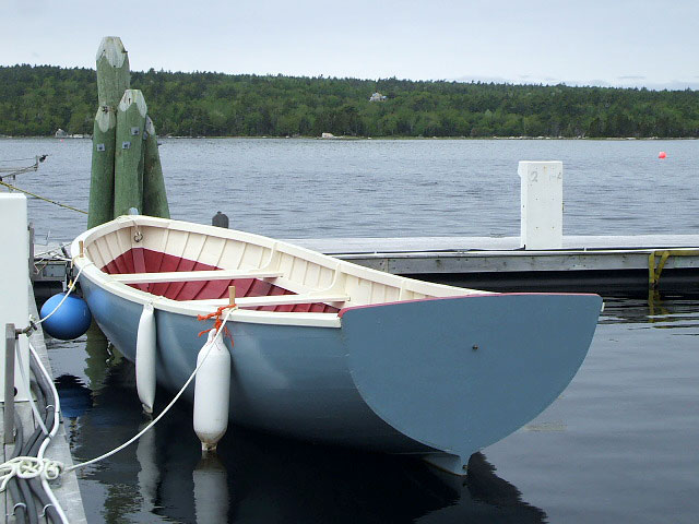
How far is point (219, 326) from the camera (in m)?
6.594
